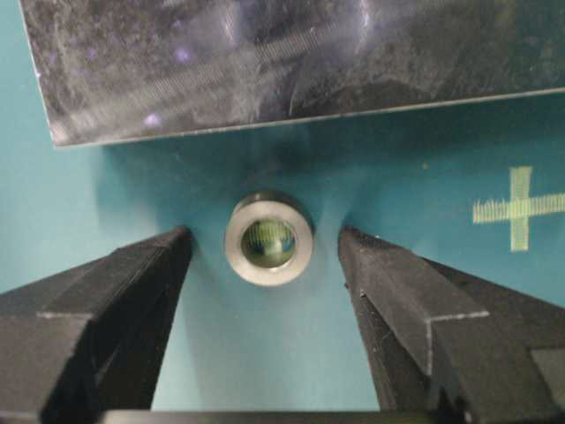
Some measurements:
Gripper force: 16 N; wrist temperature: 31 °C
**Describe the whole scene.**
Two dark gripper fingers reach in from the bottom corners on either side of a small, round, metallic ring with a hole in it. The ring rests on a teal surface, and a scuffed metal piece runs across the top of the view. A pale plus-shaped mark with fine lines is on the right.

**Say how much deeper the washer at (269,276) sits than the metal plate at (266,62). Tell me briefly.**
I'd say 0.034m.

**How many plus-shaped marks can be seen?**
One

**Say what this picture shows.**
A small metallic ring sits on a teal surface between two dark gripper fingers, with a scuffed metal piece behind it.

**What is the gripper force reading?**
The gripper force is 16 N.

